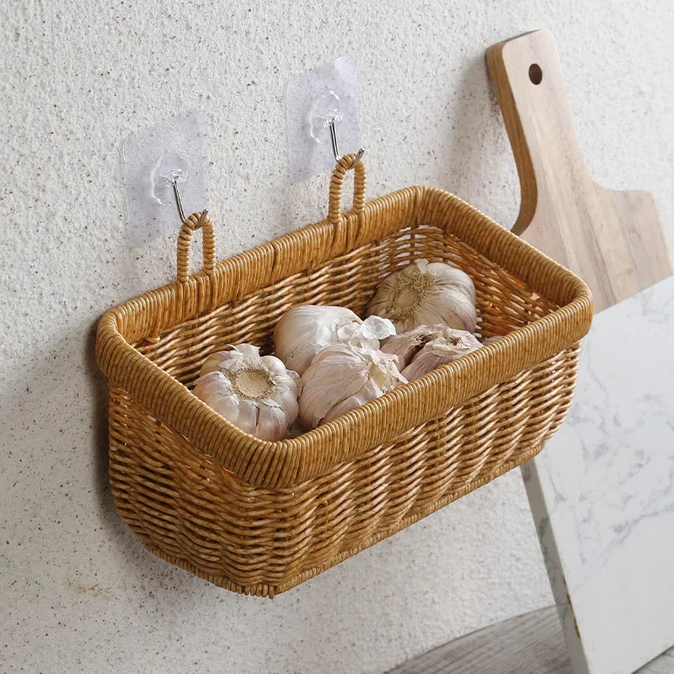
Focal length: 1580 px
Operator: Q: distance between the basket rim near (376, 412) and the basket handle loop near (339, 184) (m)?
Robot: Roughly 0.17 m in a straight line.
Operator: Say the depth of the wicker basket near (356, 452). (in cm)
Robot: The wicker basket near (356, 452) sits about 76 cm away.
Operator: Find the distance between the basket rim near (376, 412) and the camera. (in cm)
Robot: Around 76 cm.
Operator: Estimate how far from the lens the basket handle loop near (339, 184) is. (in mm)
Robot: Maybe 873 mm.
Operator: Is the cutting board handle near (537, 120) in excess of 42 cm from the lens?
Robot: Yep
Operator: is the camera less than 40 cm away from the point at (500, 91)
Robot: Nope
